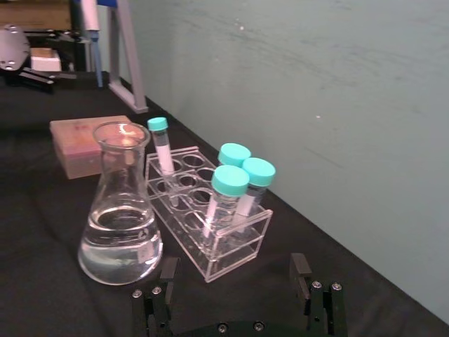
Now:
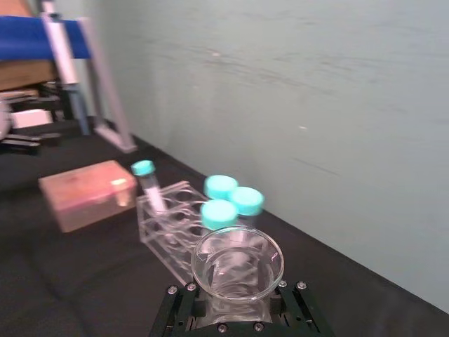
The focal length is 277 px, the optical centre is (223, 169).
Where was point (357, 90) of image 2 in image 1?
[381, 86]
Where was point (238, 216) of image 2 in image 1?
[249, 186]
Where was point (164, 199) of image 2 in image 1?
[173, 161]
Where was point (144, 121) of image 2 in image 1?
[156, 86]
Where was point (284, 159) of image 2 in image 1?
[293, 146]
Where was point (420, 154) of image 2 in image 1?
[432, 161]
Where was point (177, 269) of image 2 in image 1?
[178, 231]
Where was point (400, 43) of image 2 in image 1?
[437, 42]
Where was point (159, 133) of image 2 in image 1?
[170, 102]
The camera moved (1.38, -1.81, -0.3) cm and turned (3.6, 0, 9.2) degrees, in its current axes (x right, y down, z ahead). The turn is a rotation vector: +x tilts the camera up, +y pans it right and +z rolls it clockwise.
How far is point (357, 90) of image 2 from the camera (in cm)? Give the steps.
In image 1: (381, 86)
Lens distortion: small
Corrected for the turn = (381, 86) rotated by (-3.6, 0, -9.2) degrees = (364, 81)
Disparity in y = 81 - 90 = -9 px, too small to triangulate
Estimated depth ≈ 56.4 cm
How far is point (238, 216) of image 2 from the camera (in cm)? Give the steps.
In image 1: (249, 186)
Lens distortion: small
Corrected for the turn = (249, 186) rotated by (-3.6, 0, -9.2) degrees = (253, 199)
Disparity in y = 199 - 216 = -17 px
Pixels from centre = 199 - 169 = 30 px
Depth = (focal length · move down - pixels from centre · move ahead) / disparity = (277 · (-1.81) - 30 · (-0.3)) / (-17) = (-501.37 - (-9)) / (-17) = -492.37 / (-17) = 29.0 cm
